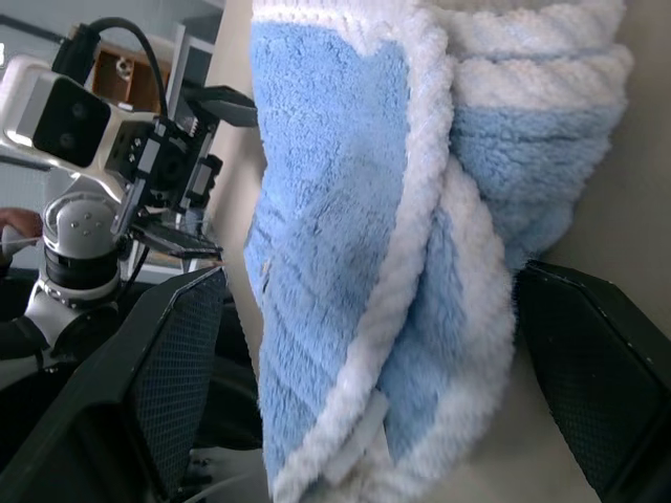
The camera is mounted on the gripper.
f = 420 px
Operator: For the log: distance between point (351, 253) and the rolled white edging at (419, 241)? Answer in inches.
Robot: 0.6 inches
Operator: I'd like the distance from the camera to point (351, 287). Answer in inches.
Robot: 3.1 inches
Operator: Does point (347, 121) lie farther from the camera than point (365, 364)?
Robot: yes
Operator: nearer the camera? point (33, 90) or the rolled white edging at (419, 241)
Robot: the rolled white edging at (419, 241)
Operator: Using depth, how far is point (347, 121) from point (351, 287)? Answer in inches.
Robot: 1.6 inches
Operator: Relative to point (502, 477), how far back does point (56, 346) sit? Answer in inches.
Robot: 10.8 inches
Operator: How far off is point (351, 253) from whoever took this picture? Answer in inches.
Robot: 3.2 inches
